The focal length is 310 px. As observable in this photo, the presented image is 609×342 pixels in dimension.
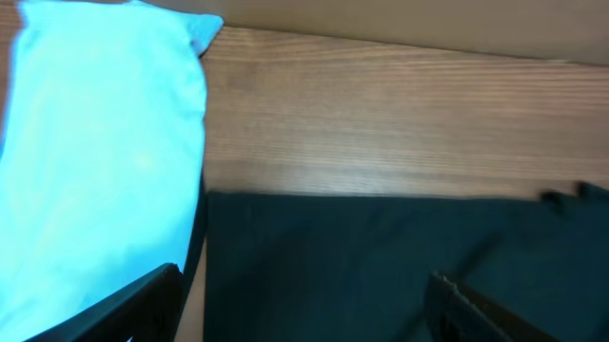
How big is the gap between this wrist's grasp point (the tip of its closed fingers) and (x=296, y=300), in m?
0.237

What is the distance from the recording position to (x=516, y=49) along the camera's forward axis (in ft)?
1.292

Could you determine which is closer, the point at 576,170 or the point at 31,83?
the point at 31,83

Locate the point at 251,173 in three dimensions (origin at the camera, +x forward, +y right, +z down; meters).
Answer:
(0.335, -0.058, 0.002)

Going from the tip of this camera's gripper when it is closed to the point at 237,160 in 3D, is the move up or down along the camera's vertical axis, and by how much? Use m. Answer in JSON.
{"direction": "up", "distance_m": 0.046}

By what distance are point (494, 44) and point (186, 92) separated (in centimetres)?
37.7

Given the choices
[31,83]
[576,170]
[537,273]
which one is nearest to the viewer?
[31,83]

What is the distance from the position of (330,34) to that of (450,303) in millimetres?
361

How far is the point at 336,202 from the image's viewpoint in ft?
1.104

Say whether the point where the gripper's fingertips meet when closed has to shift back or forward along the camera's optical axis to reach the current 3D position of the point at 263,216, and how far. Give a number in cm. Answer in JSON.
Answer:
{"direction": "forward", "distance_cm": 23.1}

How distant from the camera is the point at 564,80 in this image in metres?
0.397

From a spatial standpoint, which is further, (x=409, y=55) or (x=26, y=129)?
(x=409, y=55)

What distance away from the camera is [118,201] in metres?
0.298

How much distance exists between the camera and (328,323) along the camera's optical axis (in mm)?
310

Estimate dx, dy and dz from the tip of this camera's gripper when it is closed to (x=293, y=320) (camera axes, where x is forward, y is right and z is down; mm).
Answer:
(213, -11, 115)

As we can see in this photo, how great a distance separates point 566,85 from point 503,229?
0.706 ft

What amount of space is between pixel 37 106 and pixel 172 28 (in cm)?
15.9

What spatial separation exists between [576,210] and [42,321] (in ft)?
1.836

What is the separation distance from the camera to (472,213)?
34.8 centimetres

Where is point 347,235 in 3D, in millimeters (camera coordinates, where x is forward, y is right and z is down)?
(330, 45, 68)

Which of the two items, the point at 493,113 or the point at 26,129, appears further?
the point at 493,113

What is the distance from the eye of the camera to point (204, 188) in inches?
12.85

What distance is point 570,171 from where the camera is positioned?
1.215 ft

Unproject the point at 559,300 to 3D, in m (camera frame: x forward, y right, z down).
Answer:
(0.336, 0.279, 0.142)

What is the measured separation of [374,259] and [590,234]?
0.259 meters

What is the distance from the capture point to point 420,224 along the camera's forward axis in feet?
1.114

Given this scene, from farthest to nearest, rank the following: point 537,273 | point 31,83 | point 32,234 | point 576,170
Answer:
point 576,170 > point 537,273 > point 31,83 > point 32,234
